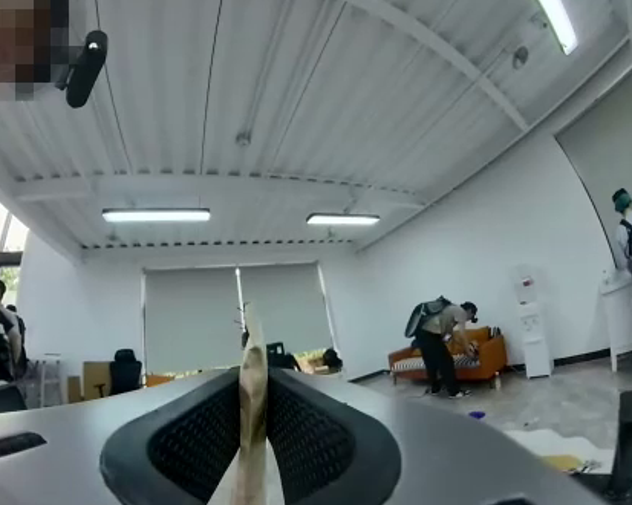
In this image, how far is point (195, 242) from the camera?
3643mm

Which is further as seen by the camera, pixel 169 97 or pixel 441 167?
pixel 441 167

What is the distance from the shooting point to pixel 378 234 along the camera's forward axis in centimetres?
476.6

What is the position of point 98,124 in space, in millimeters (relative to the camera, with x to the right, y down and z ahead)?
(-1665, -1066, 1187)

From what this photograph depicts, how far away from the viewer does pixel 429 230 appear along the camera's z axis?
3.91m

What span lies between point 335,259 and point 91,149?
461.8 cm

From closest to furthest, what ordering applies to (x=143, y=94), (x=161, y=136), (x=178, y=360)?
(x=143, y=94), (x=161, y=136), (x=178, y=360)

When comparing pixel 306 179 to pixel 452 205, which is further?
pixel 452 205

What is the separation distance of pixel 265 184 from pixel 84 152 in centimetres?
188.2

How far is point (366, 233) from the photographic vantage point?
16.610 feet

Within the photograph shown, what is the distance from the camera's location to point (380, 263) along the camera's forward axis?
487.9 centimetres

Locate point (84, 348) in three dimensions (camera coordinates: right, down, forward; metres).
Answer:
(-3.535, 1.570, 2.333)

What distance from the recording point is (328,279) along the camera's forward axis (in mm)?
4884

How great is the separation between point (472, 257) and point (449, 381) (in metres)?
1.73

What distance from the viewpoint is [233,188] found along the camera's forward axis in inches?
90.67

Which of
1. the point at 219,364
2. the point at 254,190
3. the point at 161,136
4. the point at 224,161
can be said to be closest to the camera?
the point at 161,136

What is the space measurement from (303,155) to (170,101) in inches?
54.76

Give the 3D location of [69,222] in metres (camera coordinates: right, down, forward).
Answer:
(-3.293, -0.434, 2.021)

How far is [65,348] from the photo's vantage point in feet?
7.01

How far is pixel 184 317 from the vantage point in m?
3.39

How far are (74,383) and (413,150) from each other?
5791 mm

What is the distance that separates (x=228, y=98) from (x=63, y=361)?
432.7 cm
